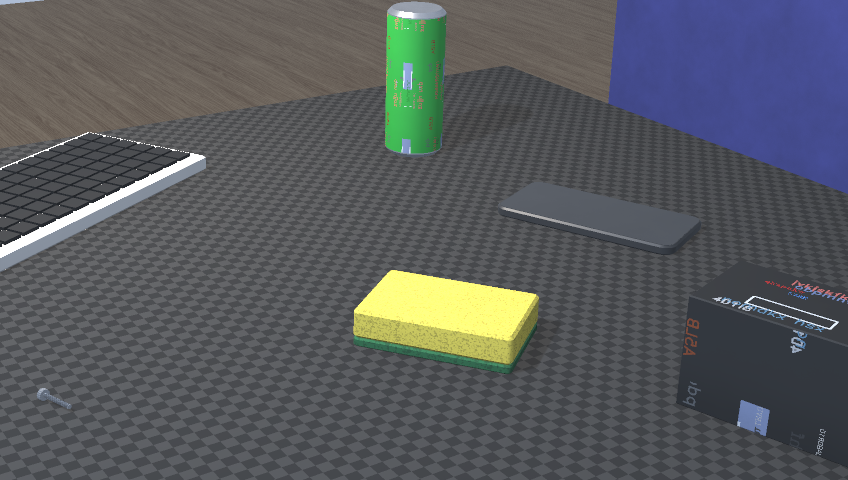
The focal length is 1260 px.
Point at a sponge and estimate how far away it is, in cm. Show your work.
Location: (447, 321)
Endpoints: (358, 306), (532, 336)
Span in pixels = √((532 - 358)² + (336 - 306)²) = 177 px
Physical span ≈ 11.5 cm
Depth = focal length · physical span / span in pixels = 1260 · 11.5 / 177 = 81.9 cm
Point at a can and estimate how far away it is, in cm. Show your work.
Location: (415, 78)
Endpoints: (386, 78), (443, 80)
Span in pixels = √((443 - 386)² + (80 - 78)²) = 57 px
Physical span ≈ 5.1 cm
Depth = focal length · physical span / span in pixels = 1260 · 5.1 / 57 = 112.7 cm
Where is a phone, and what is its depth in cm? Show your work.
Location: (601, 217)
Endpoints: (508, 197), (690, 238)
Span in pixels = √((690 - 508)² + (238 - 197)²) = 187 px
Physical span ≈ 15.6 cm
Depth = focal length · physical span / span in pixels = 1260 · 15.6 / 187 = 105.1 cm
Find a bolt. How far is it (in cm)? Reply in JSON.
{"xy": [46, 395], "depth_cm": 73.7}
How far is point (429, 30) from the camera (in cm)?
110.6
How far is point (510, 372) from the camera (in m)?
0.784
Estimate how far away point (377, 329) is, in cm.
80.3
